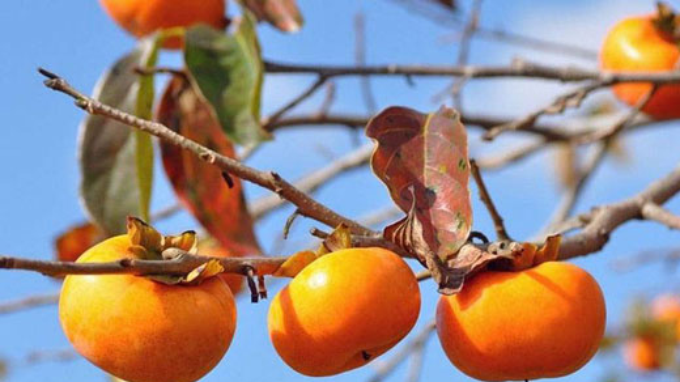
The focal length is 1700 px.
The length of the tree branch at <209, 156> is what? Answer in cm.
My estimate is 14.1cm.
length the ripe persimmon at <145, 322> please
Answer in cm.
About 6.4cm.
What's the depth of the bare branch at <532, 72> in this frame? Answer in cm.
I'd estimate 93.3cm.
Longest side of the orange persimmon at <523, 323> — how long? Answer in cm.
6.4cm or so.
